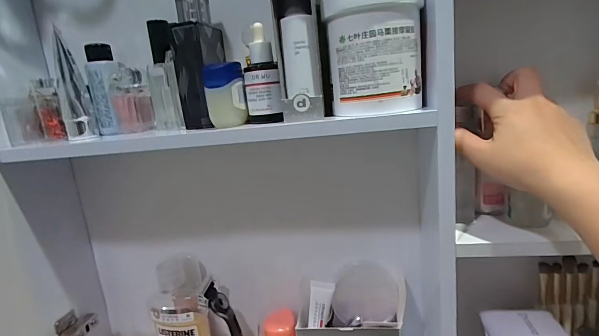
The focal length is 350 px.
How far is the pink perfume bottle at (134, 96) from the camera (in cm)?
40.3
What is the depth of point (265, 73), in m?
0.333
